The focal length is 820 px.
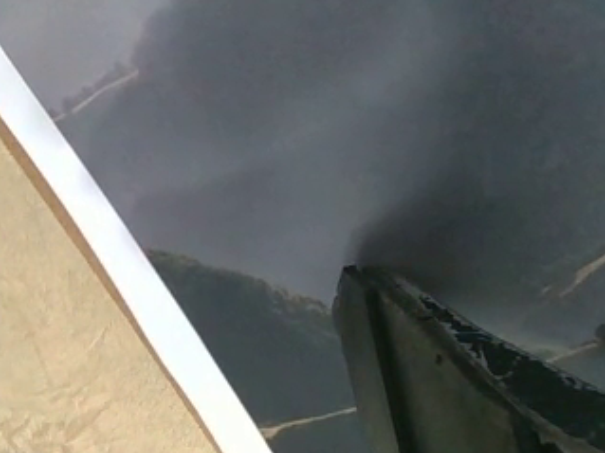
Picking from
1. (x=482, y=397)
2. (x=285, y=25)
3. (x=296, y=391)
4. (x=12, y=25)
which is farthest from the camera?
(x=296, y=391)

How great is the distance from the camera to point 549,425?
8.3cm

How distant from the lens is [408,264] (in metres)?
0.152

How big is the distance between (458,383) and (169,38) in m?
0.082

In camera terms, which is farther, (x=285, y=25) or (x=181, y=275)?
(x=181, y=275)

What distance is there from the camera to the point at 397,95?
0.442 feet

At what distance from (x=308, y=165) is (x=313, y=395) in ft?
0.187

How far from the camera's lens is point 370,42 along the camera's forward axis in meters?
0.131

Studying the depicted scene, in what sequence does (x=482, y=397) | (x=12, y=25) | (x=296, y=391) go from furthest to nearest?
(x=296, y=391) > (x=12, y=25) > (x=482, y=397)

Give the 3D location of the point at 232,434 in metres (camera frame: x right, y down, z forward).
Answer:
(-0.017, 0.049, 0.200)

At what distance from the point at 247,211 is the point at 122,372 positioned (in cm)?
7.2

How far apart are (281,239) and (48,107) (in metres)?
0.058

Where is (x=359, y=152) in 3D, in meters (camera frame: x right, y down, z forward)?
(0.010, -0.013, 0.143)

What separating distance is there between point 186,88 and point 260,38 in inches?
0.79

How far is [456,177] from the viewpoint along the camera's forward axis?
0.138 m

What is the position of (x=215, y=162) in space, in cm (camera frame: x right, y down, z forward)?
(-1.7, -1.3, 15.8)

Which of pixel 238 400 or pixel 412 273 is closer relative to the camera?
pixel 412 273

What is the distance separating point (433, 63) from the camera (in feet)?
0.424

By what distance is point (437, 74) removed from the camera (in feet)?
0.427

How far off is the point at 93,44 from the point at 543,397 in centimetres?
10.5

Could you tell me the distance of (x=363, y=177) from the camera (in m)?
0.146

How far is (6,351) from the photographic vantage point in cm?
22.7
